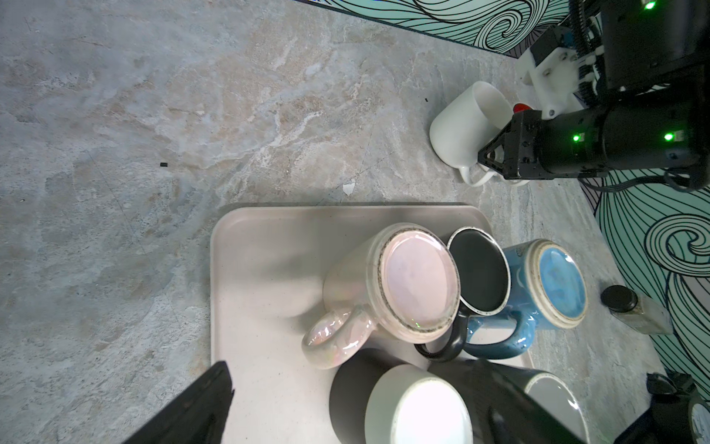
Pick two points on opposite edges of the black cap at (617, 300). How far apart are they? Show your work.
Actual size ≈ 4.5 cm
Opposite edges: (613, 310), (625, 286)
Size in pixels = sqrt((625 - 613)^2 + (310 - 286)^2) = 27 px
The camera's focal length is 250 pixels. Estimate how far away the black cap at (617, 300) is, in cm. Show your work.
Distance = focal length * actual size / size in pixels = 250 * 4.5 / 27 = 41.7 cm
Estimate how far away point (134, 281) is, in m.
0.218
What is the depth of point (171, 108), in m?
0.277
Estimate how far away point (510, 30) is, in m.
0.604
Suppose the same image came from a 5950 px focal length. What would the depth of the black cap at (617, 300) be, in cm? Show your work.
Distance = focal length * actual size / size in pixels = 5950 * 4.5 / 27 = 991.7 cm
